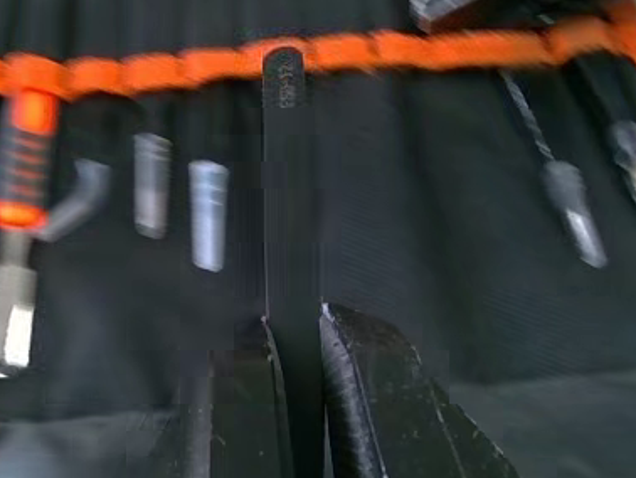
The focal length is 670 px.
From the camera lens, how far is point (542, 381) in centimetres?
14.0

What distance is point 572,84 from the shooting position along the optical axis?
18.9cm

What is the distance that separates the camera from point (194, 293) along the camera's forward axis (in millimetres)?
141

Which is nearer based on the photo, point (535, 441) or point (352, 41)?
point (535, 441)

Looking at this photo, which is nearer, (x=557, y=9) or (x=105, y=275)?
(x=105, y=275)

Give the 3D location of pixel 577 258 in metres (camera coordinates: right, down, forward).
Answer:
(0.058, 0.005, 0.159)

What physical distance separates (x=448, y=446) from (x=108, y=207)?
105mm

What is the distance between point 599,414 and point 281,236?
7.6cm

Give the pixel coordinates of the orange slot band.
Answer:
(202, 68)

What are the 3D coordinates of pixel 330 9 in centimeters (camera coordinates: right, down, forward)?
(0.3, -6.5, 19.3)

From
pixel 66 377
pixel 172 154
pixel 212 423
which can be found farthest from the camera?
pixel 172 154

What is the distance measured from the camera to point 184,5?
18.8 centimetres

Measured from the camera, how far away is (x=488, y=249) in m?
0.157

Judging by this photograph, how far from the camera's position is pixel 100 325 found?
0.133 metres

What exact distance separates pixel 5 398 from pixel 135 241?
1.70 inches

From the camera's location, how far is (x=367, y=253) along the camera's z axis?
151 millimetres

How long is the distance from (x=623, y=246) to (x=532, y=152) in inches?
1.24

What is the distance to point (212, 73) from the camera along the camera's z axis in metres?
0.175
